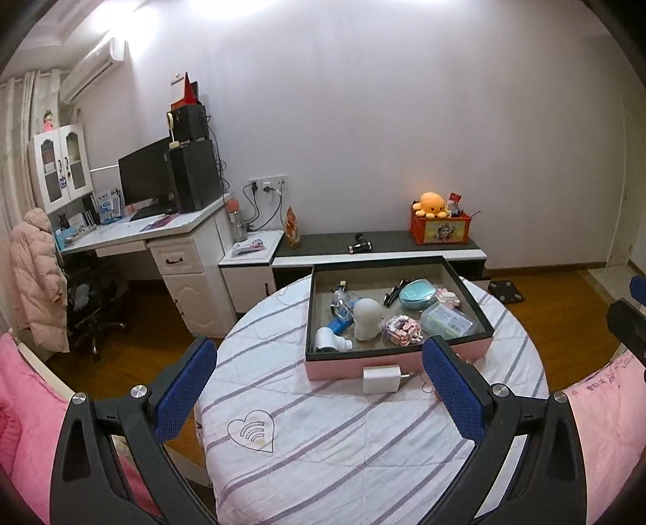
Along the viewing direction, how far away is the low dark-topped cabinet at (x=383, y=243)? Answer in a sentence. Looking through the camera, the low dark-topped cabinet at (x=383, y=243) is about 53.3 inches away.
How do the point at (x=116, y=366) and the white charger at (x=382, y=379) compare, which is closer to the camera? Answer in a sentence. In the depth comparison of the point at (x=116, y=366) and the white charger at (x=382, y=379), the closer one is the white charger at (x=382, y=379).
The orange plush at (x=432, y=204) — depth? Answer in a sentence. The orange plush at (x=432, y=204) appears at a camera distance of 47.3 inches.
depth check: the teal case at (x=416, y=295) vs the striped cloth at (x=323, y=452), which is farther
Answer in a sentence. For the teal case at (x=416, y=295) versus the striped cloth at (x=323, y=452), the deeper object is the teal case.
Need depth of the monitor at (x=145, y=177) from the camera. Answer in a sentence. The scene depth at the monitor at (x=145, y=177) is 49.5 inches.
